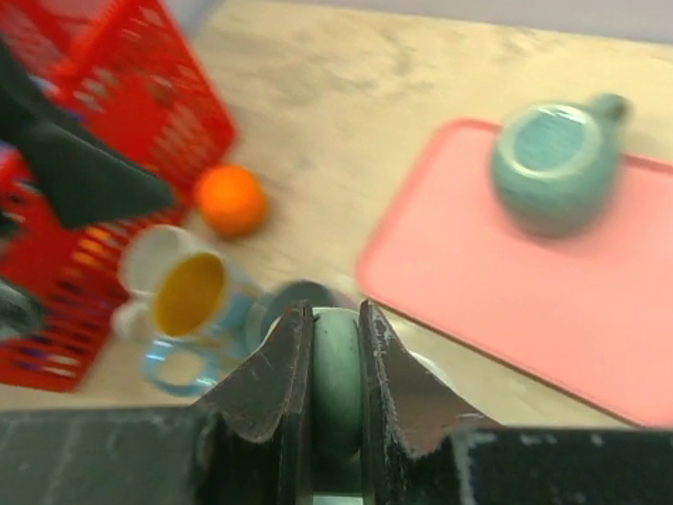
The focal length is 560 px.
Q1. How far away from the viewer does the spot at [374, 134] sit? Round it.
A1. 64 centimetres.

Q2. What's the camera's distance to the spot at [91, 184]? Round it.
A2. 26 centimetres.

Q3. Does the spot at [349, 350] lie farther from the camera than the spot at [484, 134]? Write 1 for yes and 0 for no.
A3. 0

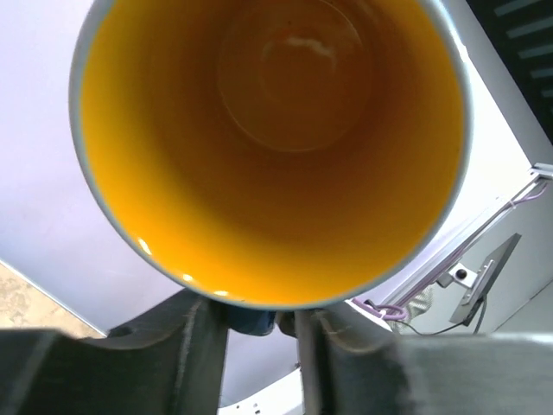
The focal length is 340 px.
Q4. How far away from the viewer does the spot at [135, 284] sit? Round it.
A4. 71 centimetres.

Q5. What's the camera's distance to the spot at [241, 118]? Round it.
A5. 16 centimetres.

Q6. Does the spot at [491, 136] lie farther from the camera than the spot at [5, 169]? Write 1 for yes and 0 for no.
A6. 1

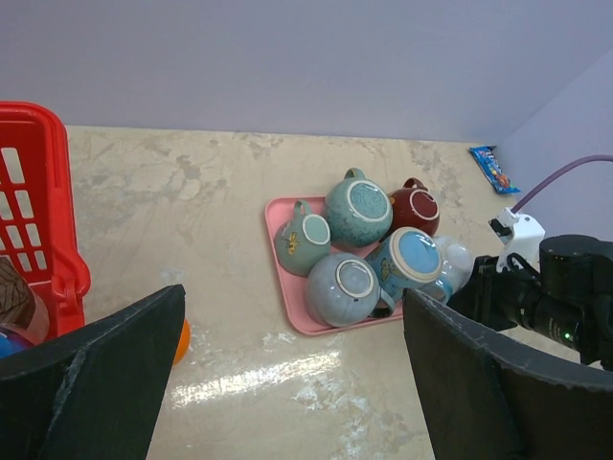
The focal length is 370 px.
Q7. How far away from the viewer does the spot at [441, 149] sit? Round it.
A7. 83 centimetres.

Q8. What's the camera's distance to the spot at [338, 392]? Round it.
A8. 49 centimetres.

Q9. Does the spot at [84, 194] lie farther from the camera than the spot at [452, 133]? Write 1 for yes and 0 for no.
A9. 0

